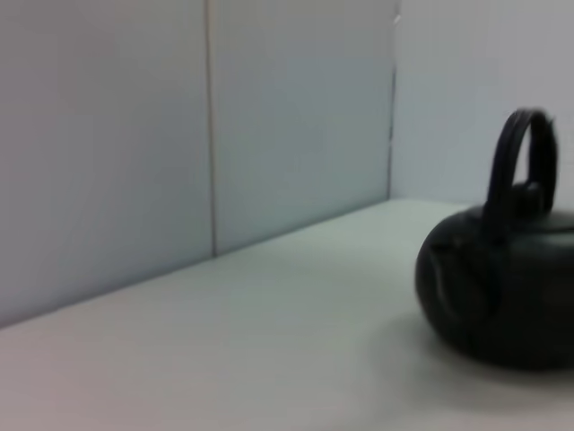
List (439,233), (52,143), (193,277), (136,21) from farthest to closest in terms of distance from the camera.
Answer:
(193,277) > (136,21) > (52,143) > (439,233)

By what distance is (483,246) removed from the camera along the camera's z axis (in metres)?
0.329

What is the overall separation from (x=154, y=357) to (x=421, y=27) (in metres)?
0.670

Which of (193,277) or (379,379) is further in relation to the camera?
(193,277)

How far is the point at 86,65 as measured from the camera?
1.500ft

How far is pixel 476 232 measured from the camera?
0.338 meters

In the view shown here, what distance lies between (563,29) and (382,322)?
53.5cm

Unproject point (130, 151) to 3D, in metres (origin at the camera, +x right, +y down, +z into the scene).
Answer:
(-0.138, -0.061, 0.502)

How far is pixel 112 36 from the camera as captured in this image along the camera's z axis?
0.472 m

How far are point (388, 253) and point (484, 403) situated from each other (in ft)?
0.981

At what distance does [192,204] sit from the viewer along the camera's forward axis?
568 millimetres

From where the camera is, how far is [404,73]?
863mm

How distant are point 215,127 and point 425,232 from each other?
29.7cm

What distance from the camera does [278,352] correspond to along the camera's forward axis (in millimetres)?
377

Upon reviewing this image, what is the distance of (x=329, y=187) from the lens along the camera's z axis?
76.8 cm

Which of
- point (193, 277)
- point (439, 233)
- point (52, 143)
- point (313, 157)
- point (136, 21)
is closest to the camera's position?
point (439, 233)

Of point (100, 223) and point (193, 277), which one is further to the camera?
point (193, 277)

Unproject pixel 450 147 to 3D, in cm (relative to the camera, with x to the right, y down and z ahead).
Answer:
(26.1, -10.8, 84.4)

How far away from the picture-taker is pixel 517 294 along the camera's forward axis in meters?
0.318

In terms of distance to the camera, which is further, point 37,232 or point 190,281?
point 190,281

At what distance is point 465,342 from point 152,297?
27.0 centimetres

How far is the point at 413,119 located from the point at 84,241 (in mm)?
573

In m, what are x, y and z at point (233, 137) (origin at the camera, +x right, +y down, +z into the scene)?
(-0.052, -0.088, 0.603)
